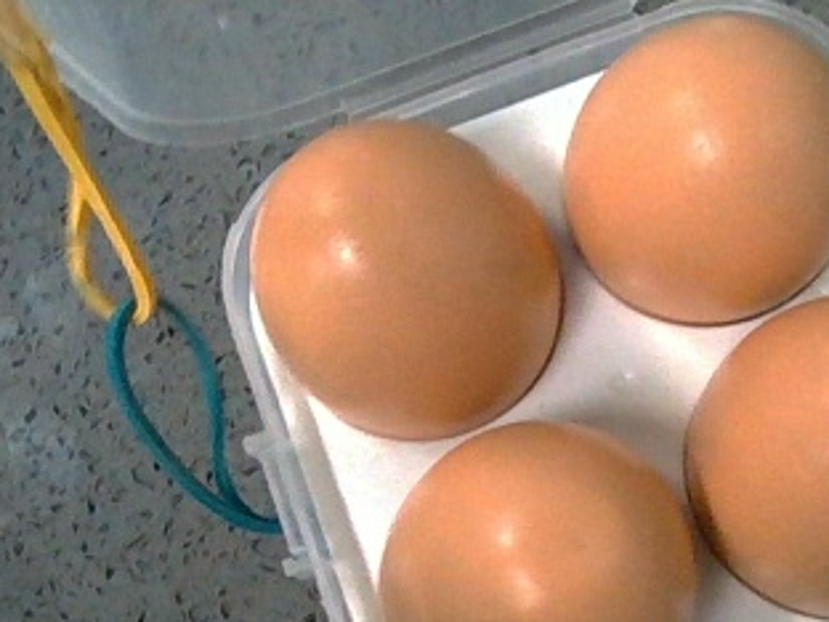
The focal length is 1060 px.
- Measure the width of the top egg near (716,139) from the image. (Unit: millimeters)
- 41 millimetres
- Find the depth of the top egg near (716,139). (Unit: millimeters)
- 130 millimetres
